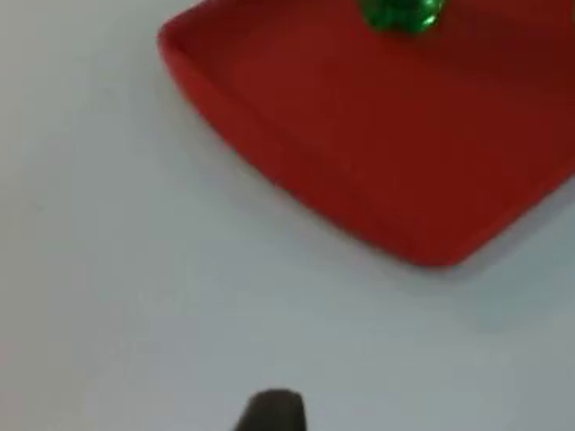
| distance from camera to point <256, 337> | 486 millimetres |
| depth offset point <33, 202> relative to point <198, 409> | 90 millimetres |
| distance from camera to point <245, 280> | 510 millimetres |
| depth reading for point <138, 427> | 461 millimetres |
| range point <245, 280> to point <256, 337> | 36 millimetres |
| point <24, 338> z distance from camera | 498 millimetres |
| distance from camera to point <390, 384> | 465 millimetres |
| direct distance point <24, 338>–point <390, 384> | 185 millimetres |
